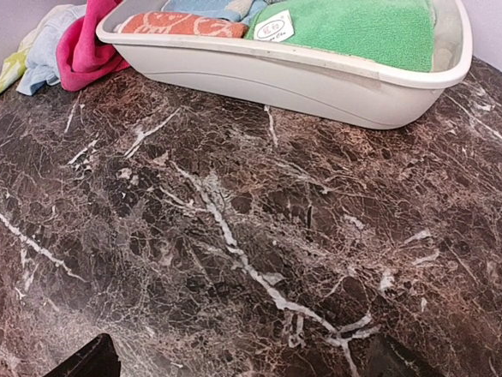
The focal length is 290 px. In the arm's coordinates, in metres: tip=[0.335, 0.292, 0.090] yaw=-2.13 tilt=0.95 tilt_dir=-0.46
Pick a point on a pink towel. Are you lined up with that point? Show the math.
Pink towel: at (84, 59)
Spot straight below the gripper: (261, 353)
Error right in the image ≈ -0.182 m
Error up in the image ≈ 0.278 m
Image right, in the arm's axes = (cos(yaw), sin(yaw)) = (cos(-2.13), sin(-2.13)) = (-0.531, -0.848)
Image up, in the arm's axes = (-sin(yaw), cos(yaw)) = (0.848, -0.531)
Move = error right * image right + error up * image up = -0.182 * (-0.531, -0.848) + 0.278 * (0.848, -0.531) = (0.332, 0.007) m
Goal = tip + move = (0.335, 0.292) + (0.332, 0.007) = (0.667, 0.299) m
Length of the move = sqrt(0.332^2 + 0.007^2) = 0.332 m
Lined up (within 0.02 m)? 0.332 >= 0.02, so no
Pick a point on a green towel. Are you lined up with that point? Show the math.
Green towel: at (387, 32)
Spot straight below the gripper: (261, 353)
Error right in the image ≈ 0.103 m
Error up in the image ≈ 0.182 m
Image right, in the arm's axes = (cos(yaw), sin(yaw)) = (cos(-2.13), sin(-2.13)) = (-0.531, -0.848)
Image up, in the arm's axes = (-sin(yaw), cos(yaw)) = (0.848, -0.531)
Move = error right * image right + error up * image up = 0.103 * (-0.531, -0.848) + 0.182 * (0.848, -0.531) = (0.100, -0.184) m
Goal = tip + move = (0.335, 0.292) + (0.100, -0.184) = (0.435, 0.108) m
Length of the move = sqrt(0.100^2 + (-0.184)^2) = 0.209 m
Lined up (within 0.02 m)? 0.209 >= 0.02, so no
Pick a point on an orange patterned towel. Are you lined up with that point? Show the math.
Orange patterned towel: at (152, 21)
Spot straight below the gripper: (261, 353)
Error right in the image ≈ -0.086 m
Error up in the image ≈ 0.272 m
Image right, in the arm's axes = (cos(yaw), sin(yaw)) = (cos(-2.13), sin(-2.13)) = (-0.531, -0.848)
Image up, in the arm's axes = (-sin(yaw), cos(yaw)) = (0.848, -0.531)
Move = error right * image right + error up * image up = -0.086 * (-0.531, -0.848) + 0.272 * (0.848, -0.531) = (0.276, -0.072) m
Goal = tip + move = (0.335, 0.292) + (0.276, -0.072) = (0.611, 0.220) m
Length of the move = sqrt(0.276^2 + (-0.072)^2) = 0.285 m
Lined up (within 0.02 m)? 0.285 >= 0.02, so no
